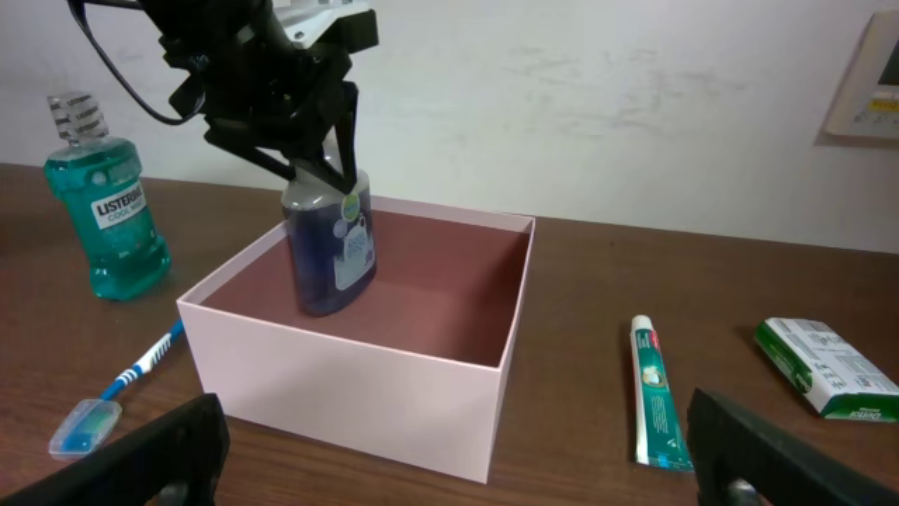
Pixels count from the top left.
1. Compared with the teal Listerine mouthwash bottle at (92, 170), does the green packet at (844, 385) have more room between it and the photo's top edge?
yes
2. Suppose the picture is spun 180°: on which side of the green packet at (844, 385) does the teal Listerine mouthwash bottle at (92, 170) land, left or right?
right
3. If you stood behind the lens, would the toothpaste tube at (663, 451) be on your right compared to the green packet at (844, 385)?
no
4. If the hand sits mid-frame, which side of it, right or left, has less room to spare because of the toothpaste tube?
right
